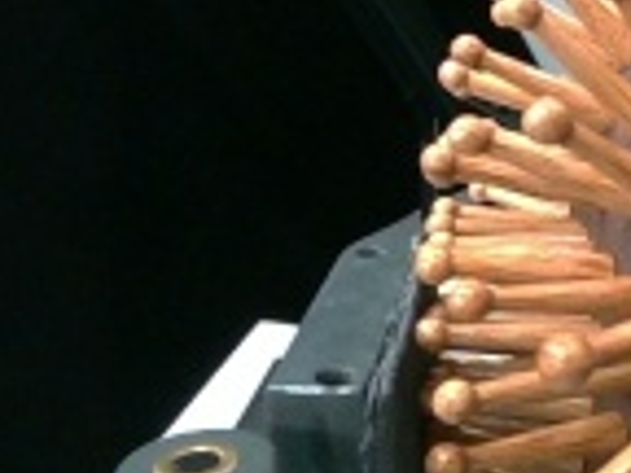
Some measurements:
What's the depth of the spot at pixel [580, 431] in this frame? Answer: 8.5 cm from the camera.
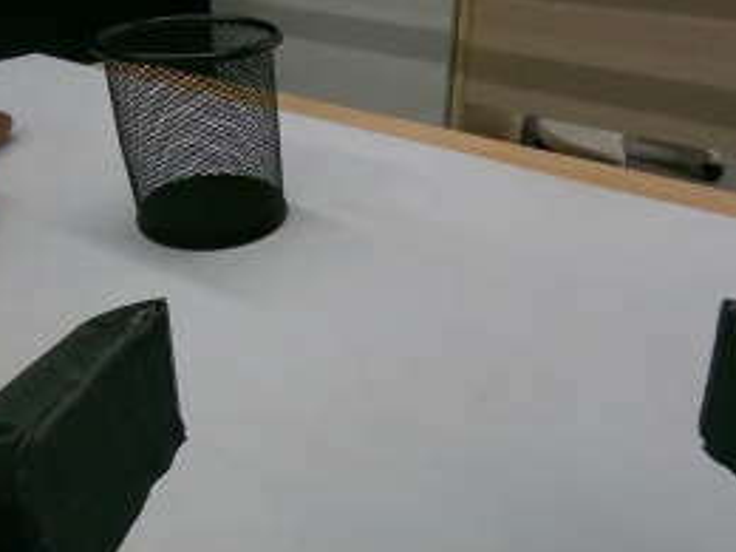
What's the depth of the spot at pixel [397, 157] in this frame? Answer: 43.1 cm from the camera.
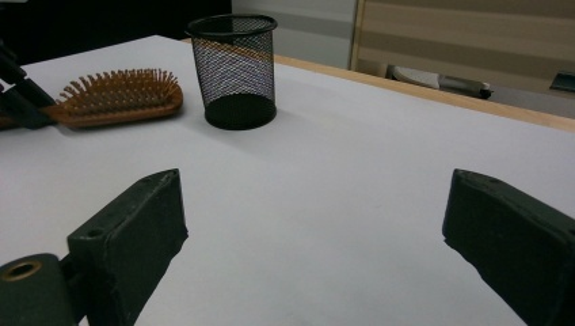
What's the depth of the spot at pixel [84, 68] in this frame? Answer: 47.1 cm from the camera.
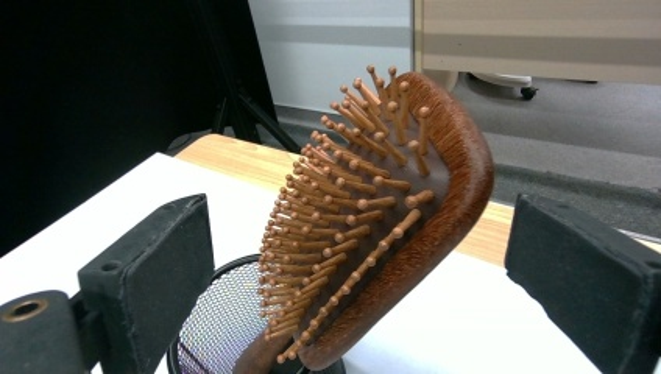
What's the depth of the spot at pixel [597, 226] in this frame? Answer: 7.4 cm from the camera.
